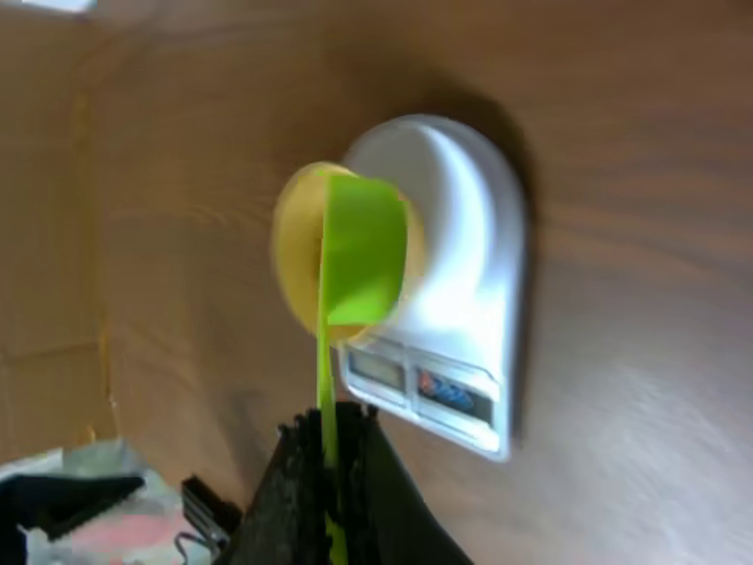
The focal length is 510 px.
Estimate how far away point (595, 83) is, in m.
0.273
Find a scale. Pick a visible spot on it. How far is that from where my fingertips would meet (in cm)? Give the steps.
Where the fingertips would meet: at (317, 466), depth ≈ 9.5 cm
Scale: at (433, 366), depth ≈ 35.9 cm
Ahead = object depth - fingertip depth = 35.9 - 9.5 = 26.4 cm
Right of the fingertips ≈ 8.2 cm
Down from the fingertips ≈ 2.6 cm
Total distance = sqrt(ahead^2 + right^2 + down^2) = sqrt(26.4^2 + 8.2^2 + 2.6^2) = 27.8 cm
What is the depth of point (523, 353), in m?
0.328
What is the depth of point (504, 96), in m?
0.313
